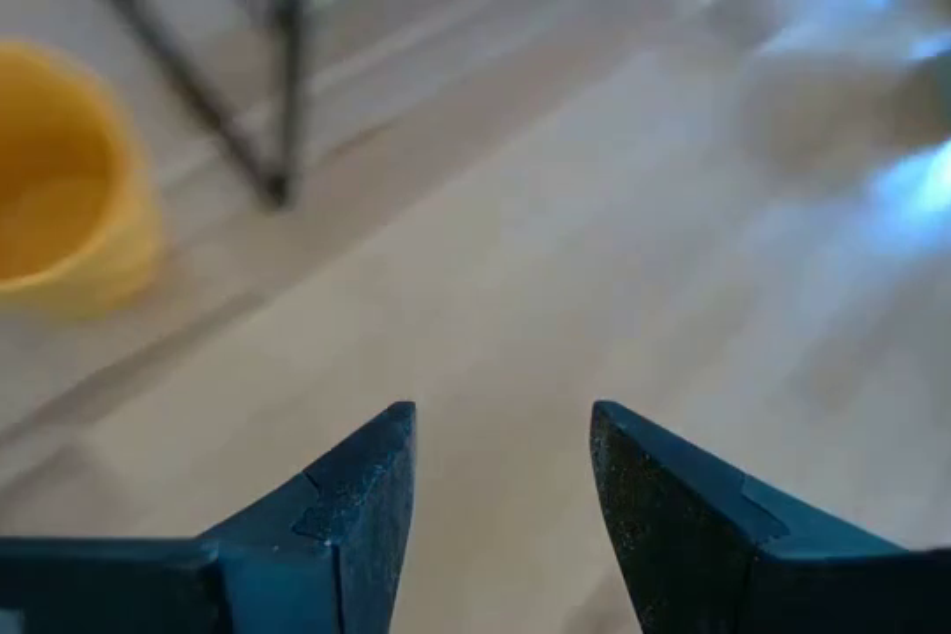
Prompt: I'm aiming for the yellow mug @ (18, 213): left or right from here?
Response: left

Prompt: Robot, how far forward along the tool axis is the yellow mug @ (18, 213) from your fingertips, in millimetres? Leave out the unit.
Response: 172

